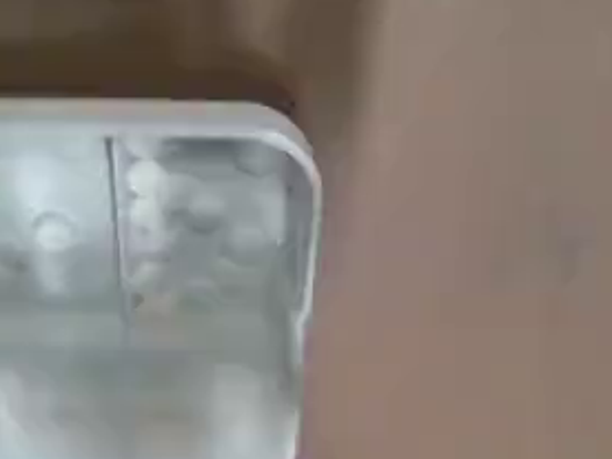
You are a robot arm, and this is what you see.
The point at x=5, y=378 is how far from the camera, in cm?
17.9 centimeters
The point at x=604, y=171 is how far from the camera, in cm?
19.8 centimeters
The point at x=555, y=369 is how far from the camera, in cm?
23.5 centimeters
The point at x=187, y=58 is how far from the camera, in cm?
16.3 centimeters
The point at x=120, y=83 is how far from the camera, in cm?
16.3 centimeters
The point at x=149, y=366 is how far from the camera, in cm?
18.1 centimeters
